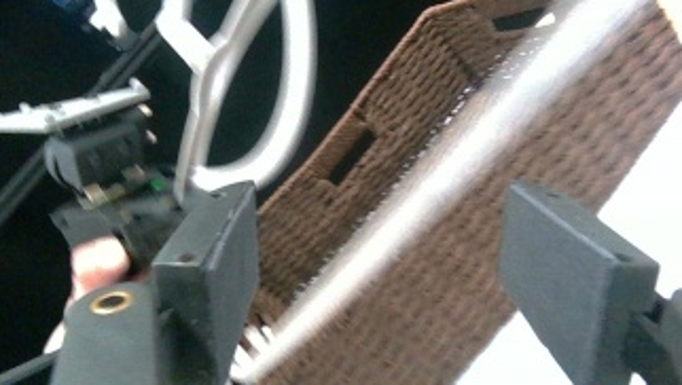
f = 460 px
How much further from the lens than the basket at (560, 121) is the spot at (272, 79)?
80.2 centimeters
What distance is the spot at (96, 235) from the camera at?
24.0 centimeters
i need the depth for the spot at (20, 345)
104.2 centimeters
I'd like to know the distance between the basket at (560, 121) and the spot at (109, 314).
31.1 centimeters
